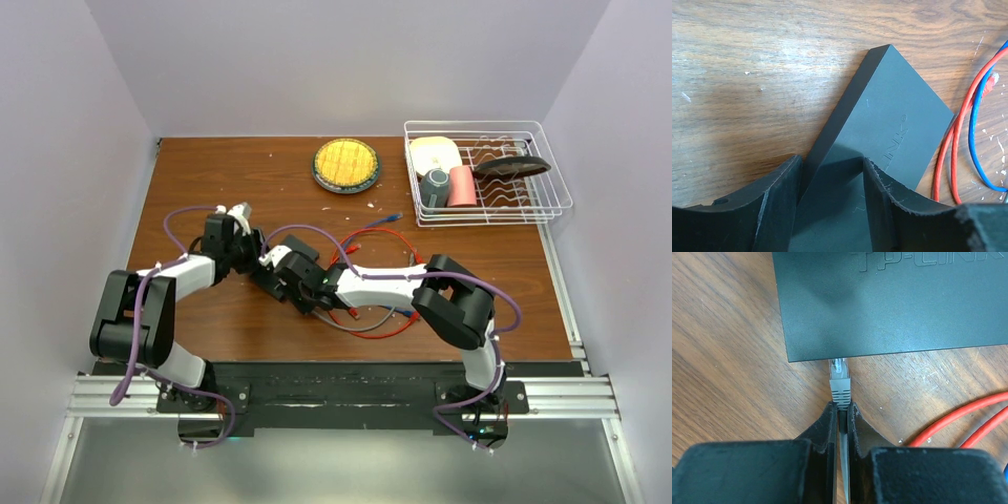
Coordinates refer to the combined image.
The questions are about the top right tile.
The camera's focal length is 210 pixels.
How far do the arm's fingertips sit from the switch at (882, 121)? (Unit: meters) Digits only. 0.047
